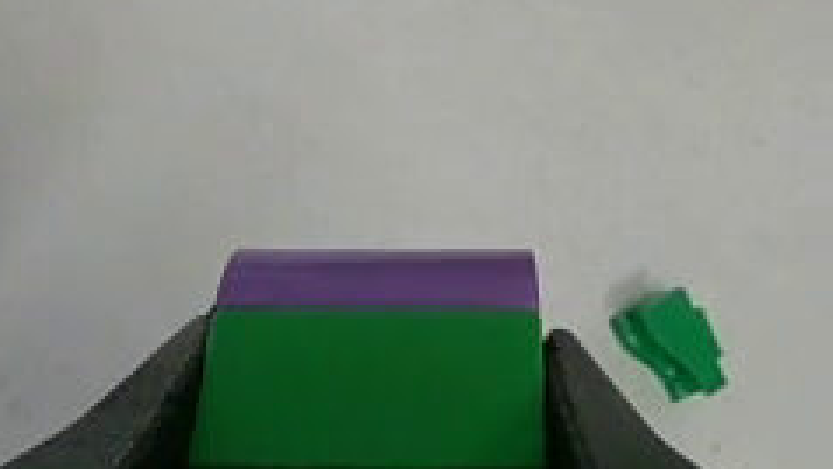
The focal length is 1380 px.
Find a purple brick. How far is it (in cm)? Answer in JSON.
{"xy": [267, 274], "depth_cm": 14.4}
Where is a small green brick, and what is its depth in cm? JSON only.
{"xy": [365, 439], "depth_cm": 12.7}
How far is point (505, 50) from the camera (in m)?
0.405
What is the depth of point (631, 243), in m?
0.415
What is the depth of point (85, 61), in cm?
32.7
